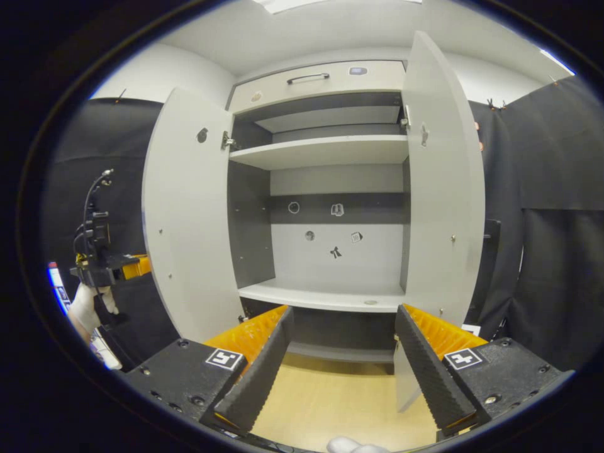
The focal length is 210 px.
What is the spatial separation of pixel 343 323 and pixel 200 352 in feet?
2.21

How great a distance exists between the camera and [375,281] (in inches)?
28.51

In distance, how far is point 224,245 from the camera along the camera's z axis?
556 millimetres

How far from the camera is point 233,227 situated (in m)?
0.61

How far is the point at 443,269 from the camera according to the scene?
0.614ft

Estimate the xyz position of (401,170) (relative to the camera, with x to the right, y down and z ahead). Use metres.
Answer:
(0.349, -0.234, 0.642)

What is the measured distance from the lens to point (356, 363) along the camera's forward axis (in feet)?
1.84

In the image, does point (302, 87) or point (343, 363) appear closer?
point (302, 87)

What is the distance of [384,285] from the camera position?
67.0cm

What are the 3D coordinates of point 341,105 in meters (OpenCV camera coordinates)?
(0.094, -0.395, 0.477)

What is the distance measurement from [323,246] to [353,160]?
39.0 centimetres

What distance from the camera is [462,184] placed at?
13.7 cm

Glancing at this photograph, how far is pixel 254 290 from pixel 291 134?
2.162ft

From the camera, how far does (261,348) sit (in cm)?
9.1

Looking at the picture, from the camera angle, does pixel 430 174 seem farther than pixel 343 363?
No

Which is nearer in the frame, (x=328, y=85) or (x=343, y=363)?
(x=328, y=85)

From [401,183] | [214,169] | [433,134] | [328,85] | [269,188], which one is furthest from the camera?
[269,188]

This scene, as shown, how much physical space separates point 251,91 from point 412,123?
0.48 meters

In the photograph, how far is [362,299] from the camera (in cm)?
50.2

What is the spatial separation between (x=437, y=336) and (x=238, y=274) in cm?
61.2

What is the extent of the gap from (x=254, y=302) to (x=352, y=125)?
2.589ft

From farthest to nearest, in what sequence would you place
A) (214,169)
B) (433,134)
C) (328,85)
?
(214,169) > (328,85) > (433,134)

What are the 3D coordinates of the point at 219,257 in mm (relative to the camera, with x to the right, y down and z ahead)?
(-237, 96, 534)
